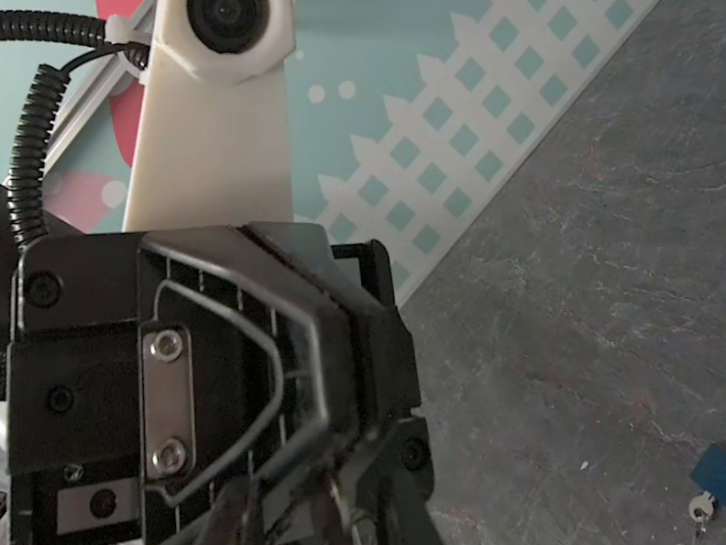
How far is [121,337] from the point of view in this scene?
145mm

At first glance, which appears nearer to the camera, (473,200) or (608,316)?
(608,316)

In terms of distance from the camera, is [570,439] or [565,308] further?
[565,308]

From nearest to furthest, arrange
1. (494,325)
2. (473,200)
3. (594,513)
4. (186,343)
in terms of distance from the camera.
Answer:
(186,343) → (594,513) → (494,325) → (473,200)

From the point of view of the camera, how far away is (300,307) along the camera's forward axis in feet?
0.288

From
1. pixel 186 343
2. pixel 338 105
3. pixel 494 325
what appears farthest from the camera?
pixel 338 105

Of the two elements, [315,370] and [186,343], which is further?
[186,343]

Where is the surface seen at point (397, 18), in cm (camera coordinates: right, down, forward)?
(4.0, -28.0, 69.2)

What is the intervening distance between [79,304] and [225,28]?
7.3cm

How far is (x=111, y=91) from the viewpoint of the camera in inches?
25.10

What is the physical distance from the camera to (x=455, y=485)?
0.551 m

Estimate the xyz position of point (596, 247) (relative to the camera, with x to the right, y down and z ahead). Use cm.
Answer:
(20.6, -2.5, 56.6)

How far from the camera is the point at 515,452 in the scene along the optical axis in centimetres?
52.3

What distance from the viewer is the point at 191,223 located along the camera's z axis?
0.169m

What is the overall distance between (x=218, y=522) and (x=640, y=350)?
1.500 feet

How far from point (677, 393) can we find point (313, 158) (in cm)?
44.4

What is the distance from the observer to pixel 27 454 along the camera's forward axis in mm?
138

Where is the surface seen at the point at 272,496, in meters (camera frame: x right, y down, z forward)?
(-0.014, 0.032, 0.102)

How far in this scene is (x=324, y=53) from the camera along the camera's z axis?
68.6 cm

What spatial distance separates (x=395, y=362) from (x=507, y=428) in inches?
18.92

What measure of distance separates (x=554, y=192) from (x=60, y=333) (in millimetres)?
582

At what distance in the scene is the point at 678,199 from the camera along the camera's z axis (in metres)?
0.523

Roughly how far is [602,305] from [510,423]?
11.9cm
